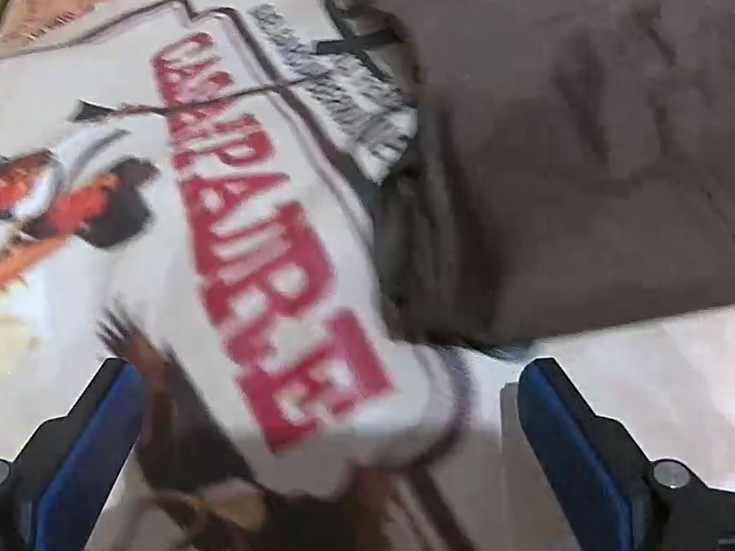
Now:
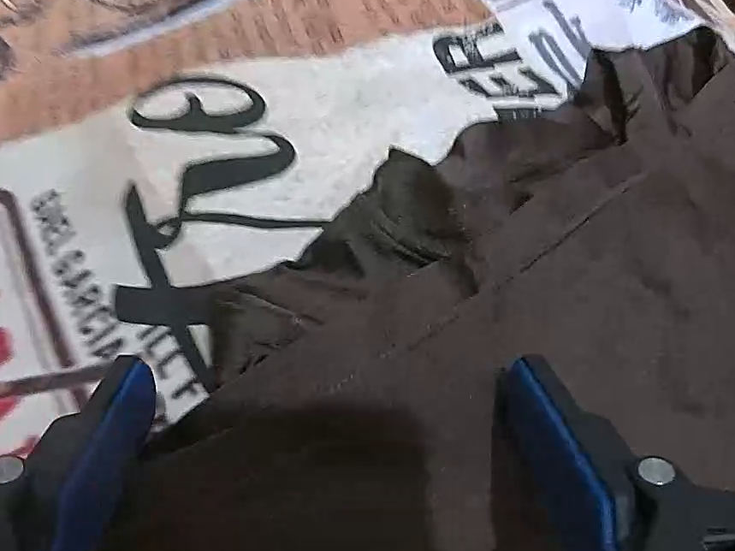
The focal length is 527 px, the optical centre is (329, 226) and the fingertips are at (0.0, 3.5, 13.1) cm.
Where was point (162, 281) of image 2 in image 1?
[350, 34]
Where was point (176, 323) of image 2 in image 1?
[360, 52]
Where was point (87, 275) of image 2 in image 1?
[295, 39]
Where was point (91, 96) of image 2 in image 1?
out of view
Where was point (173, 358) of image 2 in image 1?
[358, 68]
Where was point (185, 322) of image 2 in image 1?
[366, 51]
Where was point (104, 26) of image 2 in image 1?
out of view
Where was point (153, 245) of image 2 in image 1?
[344, 19]
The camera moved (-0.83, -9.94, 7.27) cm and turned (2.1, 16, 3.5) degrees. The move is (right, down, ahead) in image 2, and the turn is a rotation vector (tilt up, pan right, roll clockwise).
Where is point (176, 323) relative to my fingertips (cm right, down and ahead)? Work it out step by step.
In image 1: (360, 52)
Lens distortion: small
Without the rotation = (360, 52) rotated by (-2.1, -16, -3.5) degrees = (201, 72)
Parallax in y = 72 - 323 = -251 px
Pixels from centre = 72 - 226 = -154 px
Depth = (focal length × move down - pixels from centre × move ahead) / parallax = (527 × (-9.94) - (-154) × 7.27) / (-251) = (-5238.38 - (-1119.58)) / (-251) = -4118.8 / (-251) = 16.4 cm
Right of the camera ≈ -5.0 cm
Down from the camera ≈ 3.2 cm
From the fingertips = (right, down, depth) - fingertips = (-5.0, 3.2, 16.4) - (0.0, 3.5, 13.1) = (-5.0, -0.3, 3.3) cm
If I closed now, would that point be between the fingertips? no
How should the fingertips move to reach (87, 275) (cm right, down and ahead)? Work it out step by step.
In image 1: (295, 39)
Lens distortion: too large to triangulate
Estimated depth ≈ 16.9 cm
Right of the camera ≈ -8.4 cm
Down from the camera ≈ 1.7 cm
From the fingertips = (right, down, depth) - fingertips = (-8.4, 1.7, 16.9) - (0.0, 3.5, 13.1) = (-8.4, -1.8, 3.8) cm
If I closed now, would that point be between the fingertips? no
